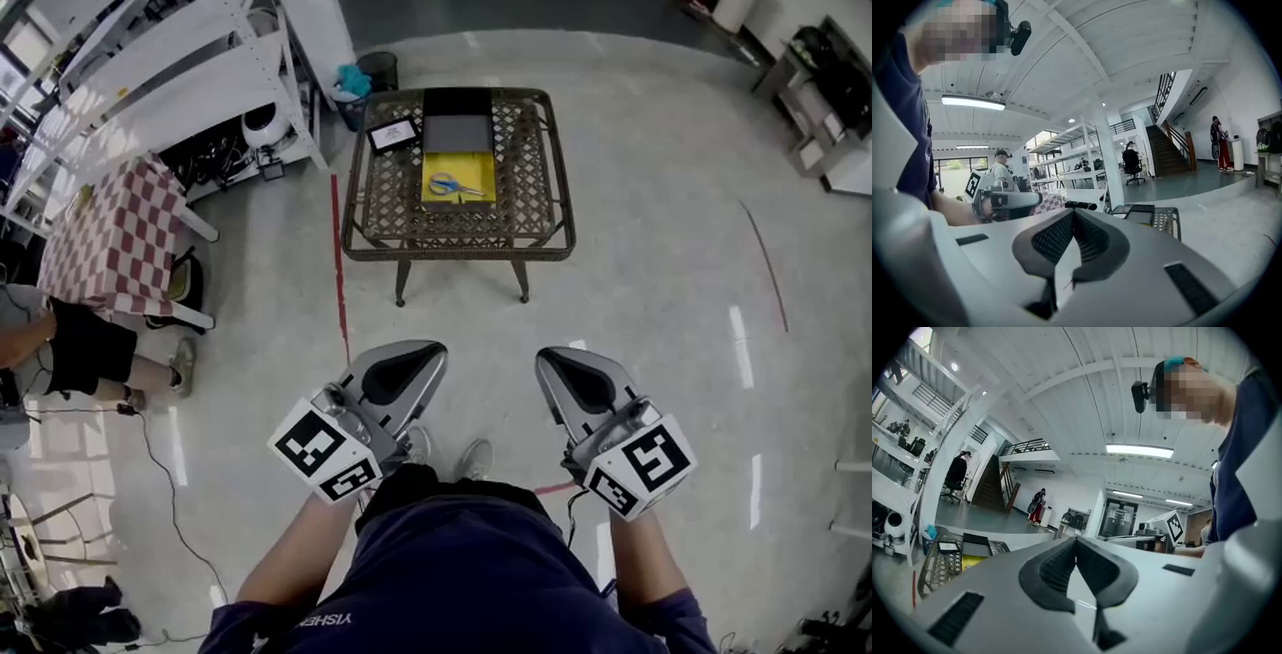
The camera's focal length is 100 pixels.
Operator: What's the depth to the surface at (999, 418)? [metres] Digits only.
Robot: 4.35
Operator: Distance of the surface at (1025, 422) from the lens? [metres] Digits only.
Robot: 5.66
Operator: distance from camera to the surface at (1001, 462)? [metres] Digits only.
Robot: 5.06
